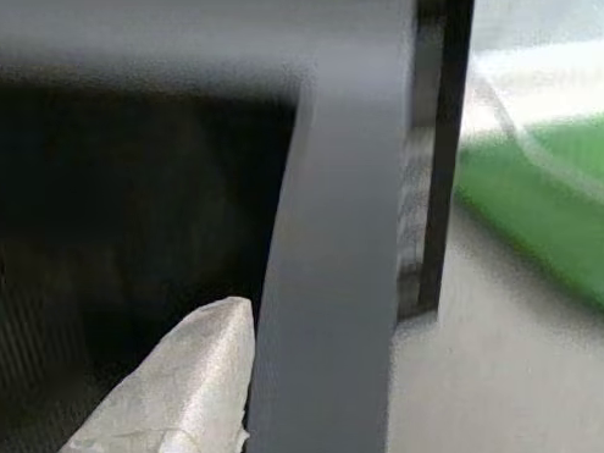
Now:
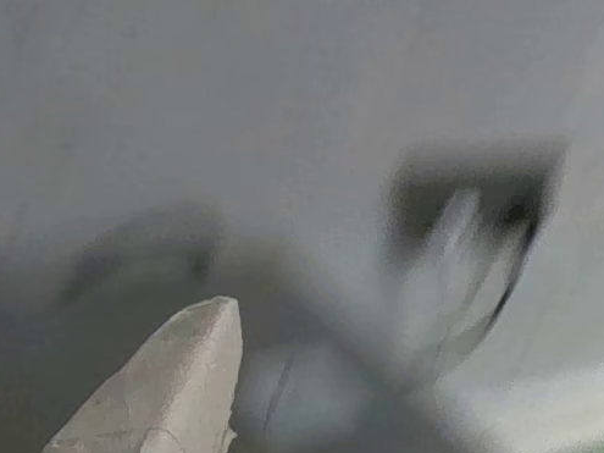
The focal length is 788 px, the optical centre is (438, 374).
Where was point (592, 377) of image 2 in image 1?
[592, 51]
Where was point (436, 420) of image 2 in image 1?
out of view
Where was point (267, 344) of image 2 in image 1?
out of view
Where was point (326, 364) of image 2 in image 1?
out of view
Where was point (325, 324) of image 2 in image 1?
out of view
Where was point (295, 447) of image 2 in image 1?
out of view
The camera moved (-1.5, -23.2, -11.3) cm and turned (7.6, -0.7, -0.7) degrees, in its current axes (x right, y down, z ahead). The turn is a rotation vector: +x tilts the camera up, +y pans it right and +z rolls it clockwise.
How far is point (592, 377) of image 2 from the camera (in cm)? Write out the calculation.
Same point in image 1: (592, 51)
Lens distortion: small
With the camera's turn undone = (592, 51) rotated by (-7.6, 0.7, 0.7) degrees = (598, 169)
Shift in y = 169 - 377 = -208 px
Pixels from centre = 169 - 374 = -205 px
Depth = (focal length × move down - pixels from centre × move ahead) / shift = (788 × (-23.2) - (-205) × (-11.3)) / (-208) = (-18281.6 - 2316.5) / (-208) = -20598.1 / (-208) = 99.0 cm
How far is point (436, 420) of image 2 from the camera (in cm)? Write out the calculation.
Same point in image 1: out of view, so can't triangulate
Depth by eye ≈ 43.4 cm
